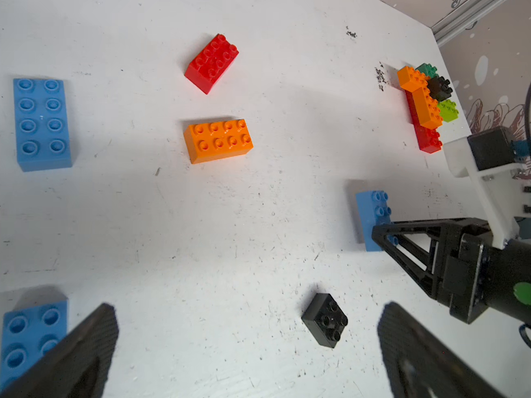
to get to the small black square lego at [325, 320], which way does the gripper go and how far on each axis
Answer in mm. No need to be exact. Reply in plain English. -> Head 74 mm to the right, 153 mm down and 102 mm forward.
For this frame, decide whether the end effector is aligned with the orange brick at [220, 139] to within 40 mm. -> Yes.
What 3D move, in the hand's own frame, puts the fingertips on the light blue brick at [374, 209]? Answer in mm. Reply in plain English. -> The TCP reaches the light blue brick at [374, 209] after a tool-frame translation of 147 mm to the right, 101 mm down and 194 mm forward.
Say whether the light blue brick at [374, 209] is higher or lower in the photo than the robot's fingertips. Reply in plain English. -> In the photo, the light blue brick at [374, 209] appears higher than the robot's fingertips.
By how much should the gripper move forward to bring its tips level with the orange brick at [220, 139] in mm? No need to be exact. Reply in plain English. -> Close to 183 mm.
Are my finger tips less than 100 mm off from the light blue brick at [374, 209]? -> No.
